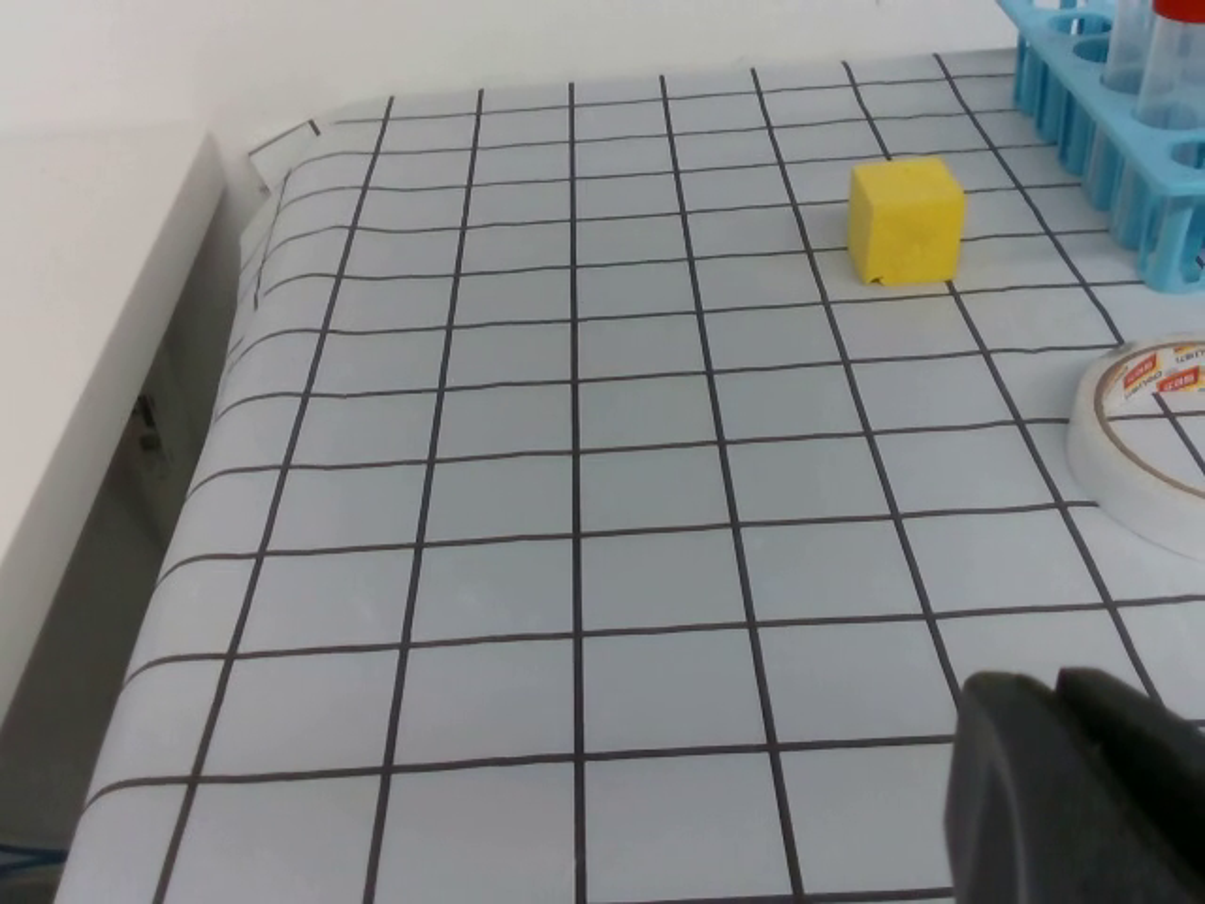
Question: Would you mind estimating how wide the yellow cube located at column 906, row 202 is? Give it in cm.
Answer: It measures about 4.4 centimeters.

